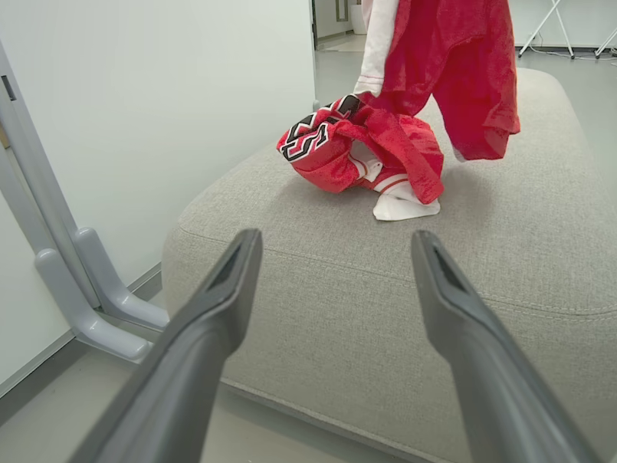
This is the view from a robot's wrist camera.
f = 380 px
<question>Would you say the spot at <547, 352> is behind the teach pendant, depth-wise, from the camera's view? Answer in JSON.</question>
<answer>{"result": null}</answer>
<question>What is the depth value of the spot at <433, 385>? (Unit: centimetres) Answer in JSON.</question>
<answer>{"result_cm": 35.7}</answer>
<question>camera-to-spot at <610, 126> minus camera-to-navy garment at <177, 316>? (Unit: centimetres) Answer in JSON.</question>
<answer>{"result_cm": null}</answer>
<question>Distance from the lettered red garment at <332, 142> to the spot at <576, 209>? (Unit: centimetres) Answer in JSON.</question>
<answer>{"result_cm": 27.6}</answer>
